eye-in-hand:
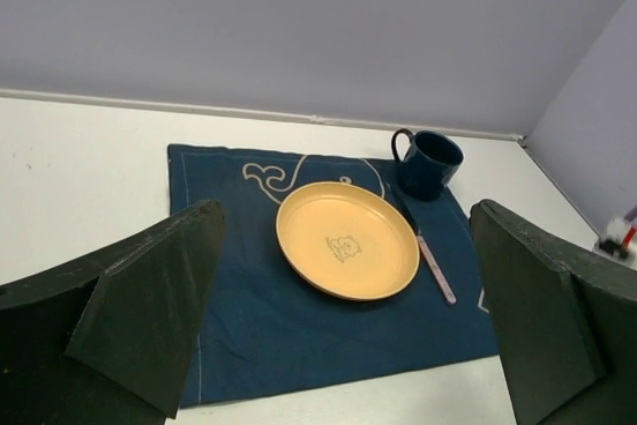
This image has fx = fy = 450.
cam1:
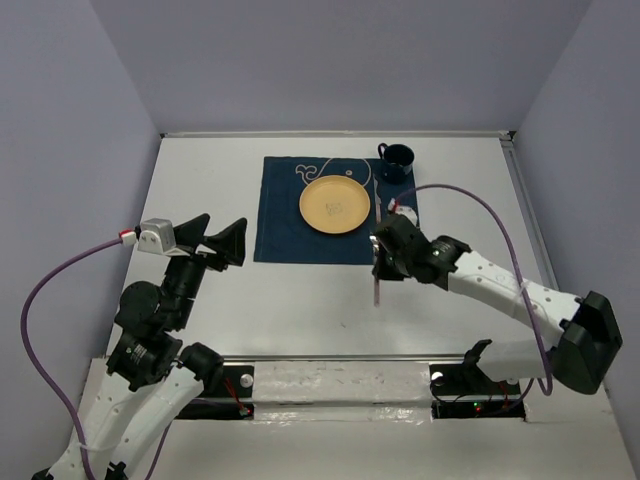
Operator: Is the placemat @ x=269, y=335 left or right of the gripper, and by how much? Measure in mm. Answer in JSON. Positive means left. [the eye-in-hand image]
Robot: {"left_mm": 95}
